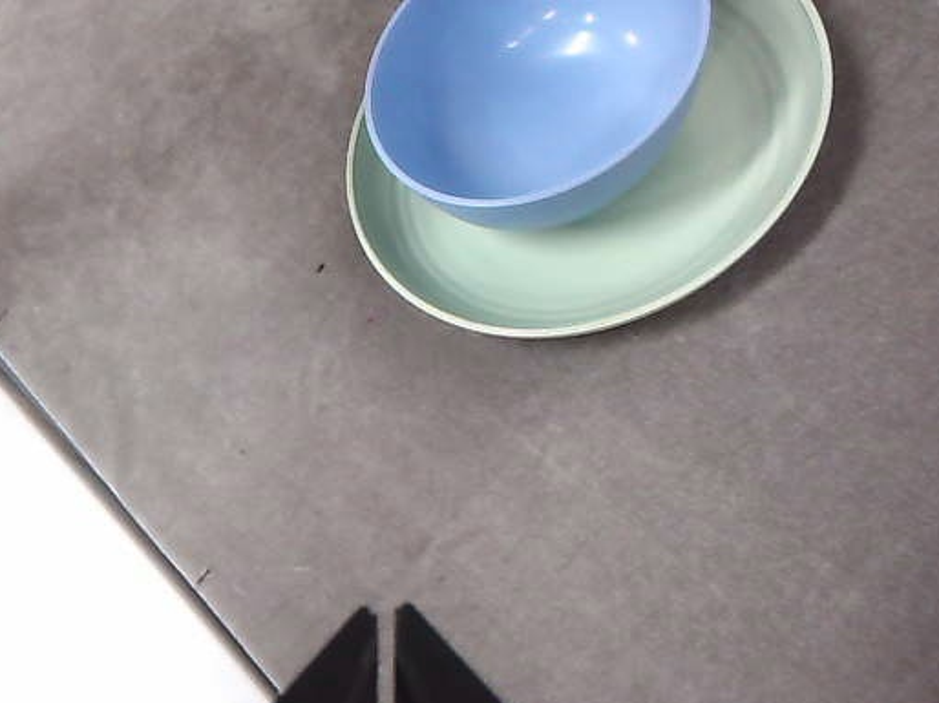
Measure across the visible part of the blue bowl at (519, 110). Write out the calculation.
Real size ≈ 12.8 cm
Opposite edges: (366, 114), (684, 114)
Apparent size = 684 - 366 = 318 px
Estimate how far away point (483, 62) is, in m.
0.382
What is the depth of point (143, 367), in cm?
42.9
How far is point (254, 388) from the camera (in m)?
0.398
